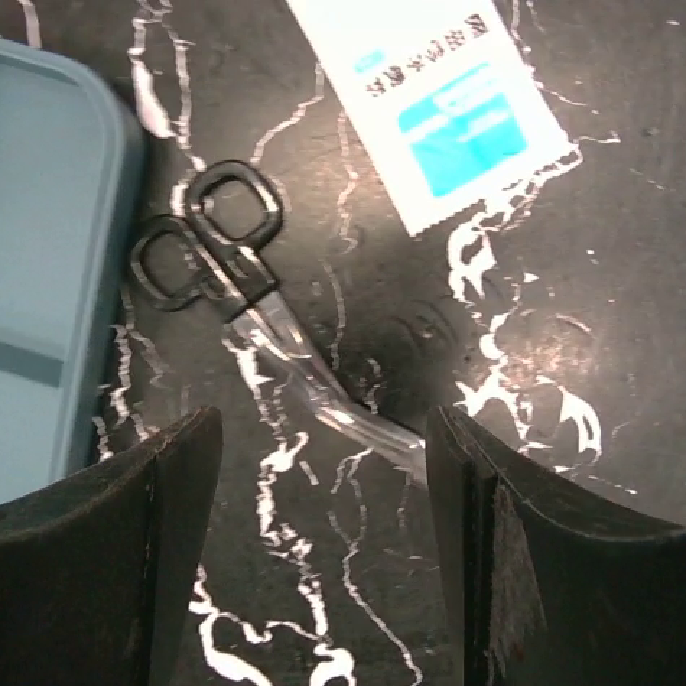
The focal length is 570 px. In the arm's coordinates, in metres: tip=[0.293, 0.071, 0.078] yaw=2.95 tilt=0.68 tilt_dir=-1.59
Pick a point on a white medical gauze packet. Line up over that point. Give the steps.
White medical gauze packet: at (431, 78)
Going straight down, the gripper lands at: (350, 359)
Offset right in the image: about 0.026 m
Offset up in the image: about 0.098 m
Image right, in the arm's axes = (cos(yaw), sin(yaw)) = (cos(2.95), sin(2.95)) = (-0.982, 0.190)
Image up, in the arm's axes = (-sin(yaw), cos(yaw)) = (-0.190, -0.982)
Move = offset right * image right + offset up * image up = 0.026 * (-0.982, 0.190) + 0.098 * (-0.190, -0.982) = (-0.044, -0.091) m
New position = tip + move = (0.293, 0.071) + (-0.044, -0.091) = (0.249, -0.020) m
Distance to move = sqrt((-0.044)^2 + (-0.091)^2) = 0.101 m
Lined up already (within 0.02 m)? 0.101 >= 0.02, so no
